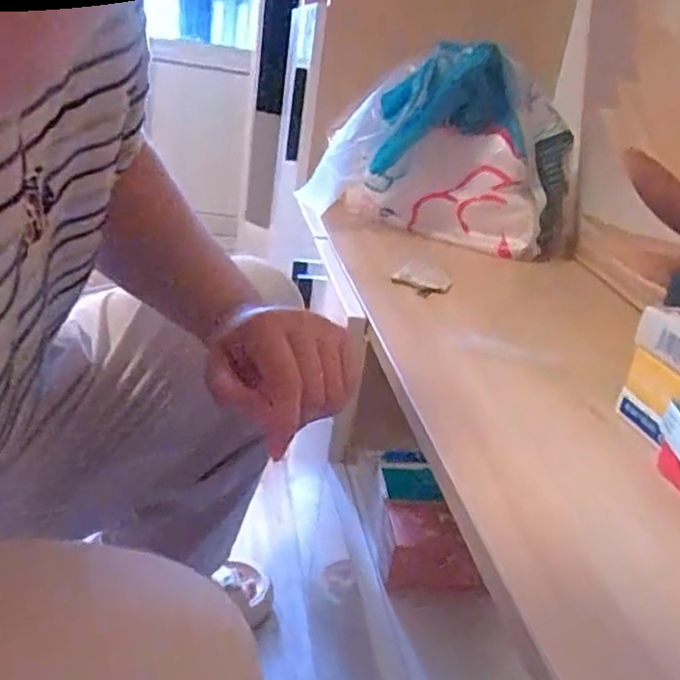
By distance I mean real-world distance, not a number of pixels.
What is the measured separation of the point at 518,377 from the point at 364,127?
1.610ft

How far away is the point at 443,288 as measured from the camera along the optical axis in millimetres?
775

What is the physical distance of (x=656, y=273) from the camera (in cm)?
80.6

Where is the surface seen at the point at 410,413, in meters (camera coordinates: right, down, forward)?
(0.053, 0.055, 0.518)

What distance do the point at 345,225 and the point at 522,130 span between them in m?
0.281

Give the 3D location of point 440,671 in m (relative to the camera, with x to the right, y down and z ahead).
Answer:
(0.070, 0.231, 0.480)

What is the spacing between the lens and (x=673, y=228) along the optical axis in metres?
0.756

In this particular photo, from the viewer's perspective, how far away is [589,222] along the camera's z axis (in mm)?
977

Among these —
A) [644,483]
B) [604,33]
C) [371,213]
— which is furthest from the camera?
[371,213]

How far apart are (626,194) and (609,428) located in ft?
1.465

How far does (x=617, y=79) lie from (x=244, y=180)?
1107mm

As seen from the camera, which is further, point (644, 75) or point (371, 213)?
point (371, 213)

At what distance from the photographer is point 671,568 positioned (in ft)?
1.253

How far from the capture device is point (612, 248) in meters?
0.917

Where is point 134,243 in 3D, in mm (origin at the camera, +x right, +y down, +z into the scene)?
(-146, -69, 488)

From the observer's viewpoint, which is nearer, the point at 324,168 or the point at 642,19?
the point at 642,19

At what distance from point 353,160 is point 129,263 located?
0.544 m

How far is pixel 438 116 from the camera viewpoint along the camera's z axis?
0.901m

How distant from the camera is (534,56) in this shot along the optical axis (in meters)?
1.144

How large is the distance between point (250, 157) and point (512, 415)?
1.425 metres

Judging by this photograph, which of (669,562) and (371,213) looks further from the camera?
(371,213)

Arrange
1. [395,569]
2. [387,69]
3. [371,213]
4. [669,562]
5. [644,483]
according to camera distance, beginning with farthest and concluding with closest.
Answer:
[387,69]
[371,213]
[395,569]
[644,483]
[669,562]

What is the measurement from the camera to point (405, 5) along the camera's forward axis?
3.970 ft
